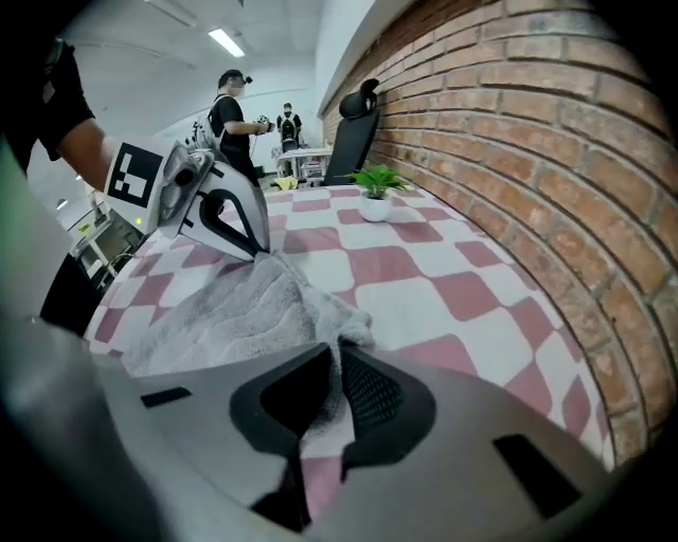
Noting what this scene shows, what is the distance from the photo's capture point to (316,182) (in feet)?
3.06

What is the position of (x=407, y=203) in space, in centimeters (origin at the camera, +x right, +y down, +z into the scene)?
(15.6, -15.0, 34.7)

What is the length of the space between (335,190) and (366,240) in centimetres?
25.0

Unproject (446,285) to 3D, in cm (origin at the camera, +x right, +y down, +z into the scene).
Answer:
(12.7, 2.1, 17.3)

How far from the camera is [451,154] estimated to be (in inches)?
11.94

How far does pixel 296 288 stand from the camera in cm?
15.3

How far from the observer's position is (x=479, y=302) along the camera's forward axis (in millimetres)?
152

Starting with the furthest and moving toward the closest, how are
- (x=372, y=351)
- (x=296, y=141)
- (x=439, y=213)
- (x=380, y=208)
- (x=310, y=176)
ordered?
(x=296, y=141) → (x=310, y=176) → (x=439, y=213) → (x=380, y=208) → (x=372, y=351)

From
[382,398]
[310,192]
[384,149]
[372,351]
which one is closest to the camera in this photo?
[382,398]

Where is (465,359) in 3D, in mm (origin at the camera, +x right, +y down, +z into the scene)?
(111, 82, 110)

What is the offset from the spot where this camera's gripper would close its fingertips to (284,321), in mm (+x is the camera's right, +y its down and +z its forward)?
(-44, -5, 29)

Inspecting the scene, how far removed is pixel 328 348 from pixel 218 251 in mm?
239

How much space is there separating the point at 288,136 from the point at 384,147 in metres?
3.25

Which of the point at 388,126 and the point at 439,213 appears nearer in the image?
the point at 439,213

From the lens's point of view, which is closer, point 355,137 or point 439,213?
point 439,213

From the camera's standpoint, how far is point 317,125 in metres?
2.98

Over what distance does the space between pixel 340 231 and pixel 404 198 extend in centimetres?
23.0

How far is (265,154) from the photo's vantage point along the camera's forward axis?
3.34 metres

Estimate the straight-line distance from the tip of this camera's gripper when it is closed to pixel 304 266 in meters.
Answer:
0.11

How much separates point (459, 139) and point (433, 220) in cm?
23.1

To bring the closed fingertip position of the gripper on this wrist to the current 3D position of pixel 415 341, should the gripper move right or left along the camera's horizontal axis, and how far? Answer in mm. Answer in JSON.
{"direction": "right", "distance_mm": 73}

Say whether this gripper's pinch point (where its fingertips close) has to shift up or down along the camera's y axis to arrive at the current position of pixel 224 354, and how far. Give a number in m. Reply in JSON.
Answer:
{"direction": "down", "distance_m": 0.023}

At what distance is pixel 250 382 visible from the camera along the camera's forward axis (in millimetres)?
51

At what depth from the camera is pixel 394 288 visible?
17.1 cm

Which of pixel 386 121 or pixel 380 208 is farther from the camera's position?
pixel 386 121

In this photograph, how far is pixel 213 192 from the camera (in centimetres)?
13.4

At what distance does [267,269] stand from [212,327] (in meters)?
0.08
